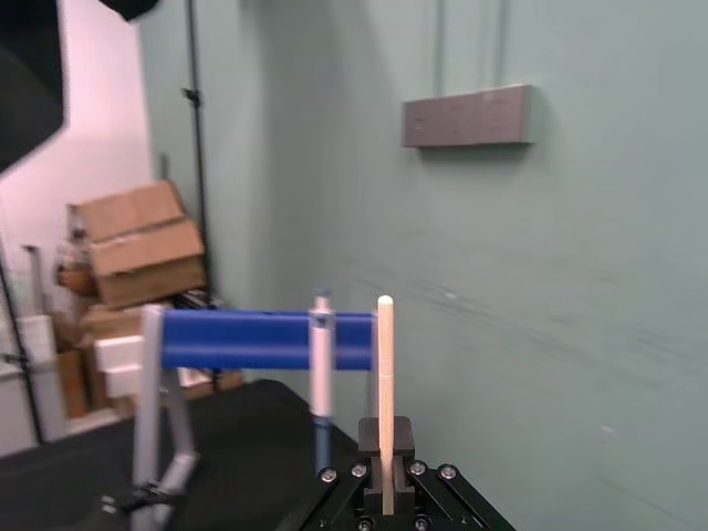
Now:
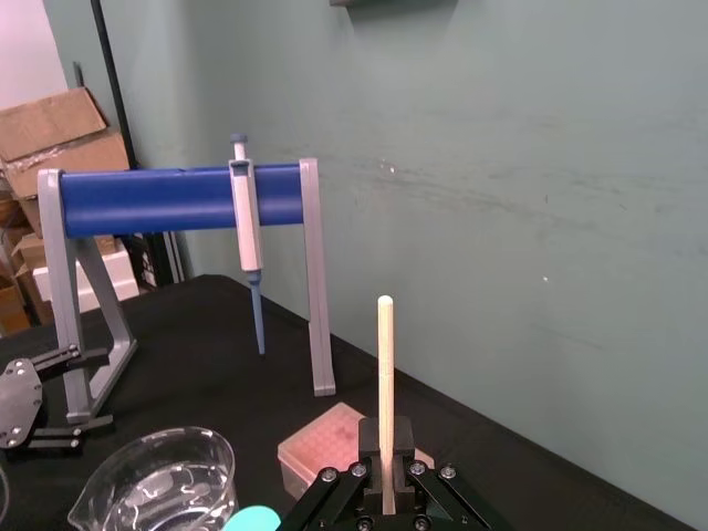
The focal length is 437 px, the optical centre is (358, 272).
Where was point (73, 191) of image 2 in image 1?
[174, 327]
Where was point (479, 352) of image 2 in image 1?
[532, 491]
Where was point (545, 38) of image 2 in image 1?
[609, 203]
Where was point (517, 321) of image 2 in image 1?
[575, 467]
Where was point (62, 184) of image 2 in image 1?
[166, 320]
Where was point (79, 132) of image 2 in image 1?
[158, 218]
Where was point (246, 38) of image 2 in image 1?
[321, 158]
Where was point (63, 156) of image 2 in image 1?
[142, 240]
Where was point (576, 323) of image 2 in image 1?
[642, 482]
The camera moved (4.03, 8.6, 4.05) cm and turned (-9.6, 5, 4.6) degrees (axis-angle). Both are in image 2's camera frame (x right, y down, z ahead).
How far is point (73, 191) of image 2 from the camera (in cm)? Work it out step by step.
Same point in image 1: (174, 327)
Lens distortion: small
Corrected for the turn = (174, 327) rotated by (9.6, -5, -4.6) degrees = (132, 271)
Disparity in y = 271 - 191 = 80 px
Pixels from centre = 271 - 272 = -1 px
Depth = (focal length * move down - pixels from centre * move ahead) / disparity = (437 * 8.6 - (-1) * 4.05) / 80 = (3758.2 - (-4.05)) / 80 = 3762.25 / 80 = 47.0 cm
